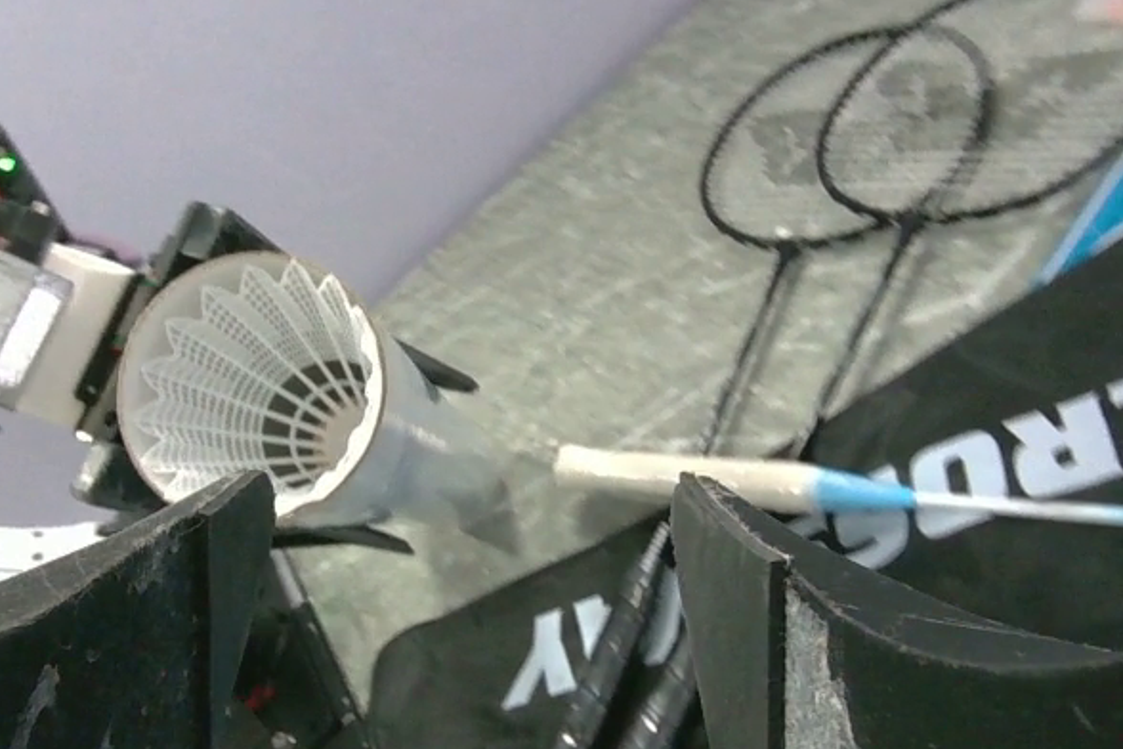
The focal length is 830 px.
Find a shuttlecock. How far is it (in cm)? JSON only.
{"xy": [266, 383], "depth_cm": 21.1}
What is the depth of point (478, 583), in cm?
54.5
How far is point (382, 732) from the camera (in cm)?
49.6
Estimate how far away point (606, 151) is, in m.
0.77
